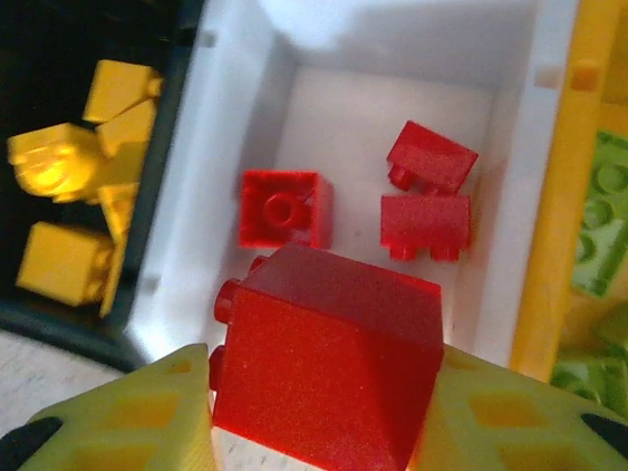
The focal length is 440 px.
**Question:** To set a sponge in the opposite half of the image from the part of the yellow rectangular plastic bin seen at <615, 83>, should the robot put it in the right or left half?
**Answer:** Left

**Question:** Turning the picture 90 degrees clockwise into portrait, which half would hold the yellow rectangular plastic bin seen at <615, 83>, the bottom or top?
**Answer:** Bottom

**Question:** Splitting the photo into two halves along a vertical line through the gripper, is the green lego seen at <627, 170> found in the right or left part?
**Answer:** Right

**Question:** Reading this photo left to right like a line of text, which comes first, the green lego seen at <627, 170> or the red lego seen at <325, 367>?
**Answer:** The red lego

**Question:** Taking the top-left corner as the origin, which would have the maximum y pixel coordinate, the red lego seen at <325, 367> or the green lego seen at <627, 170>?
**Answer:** The red lego

